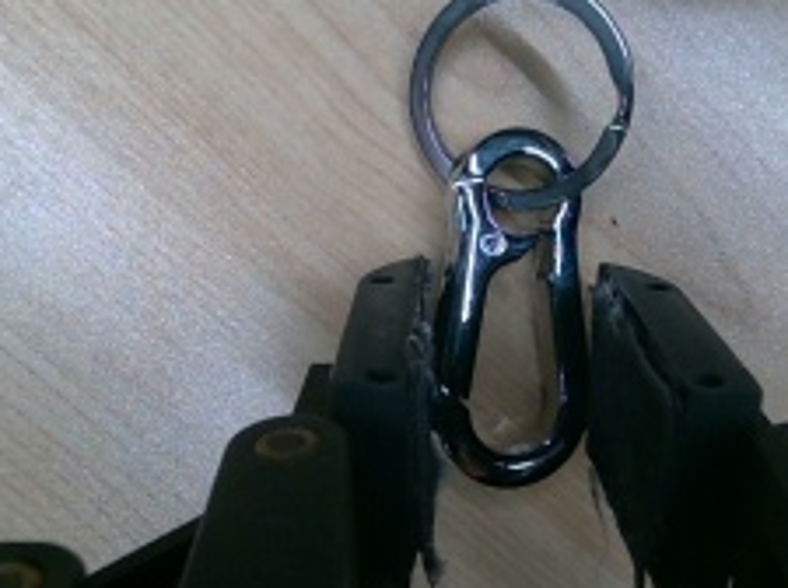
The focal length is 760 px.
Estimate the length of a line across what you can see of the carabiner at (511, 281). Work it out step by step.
Actual size ≈ 4.7 cm
Opposite edges: (511, 131), (511, 484)
Size in the image = 484 - 131 = 353 px
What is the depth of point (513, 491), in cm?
11.1
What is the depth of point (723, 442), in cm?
7.0
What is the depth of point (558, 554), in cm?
11.5
